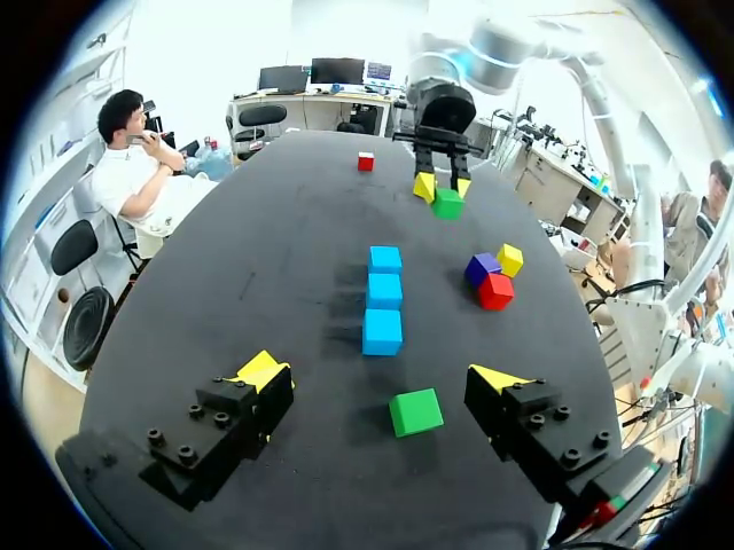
pixel [333, 414] z-depth:
16.7 cm
camera proximity pixel [492, 366] vs pixel [310, 400]:
pixel [310, 400]
pixel [551, 414] depth value:
5.4 cm
pixel [407, 154] depth value:
57.9 cm
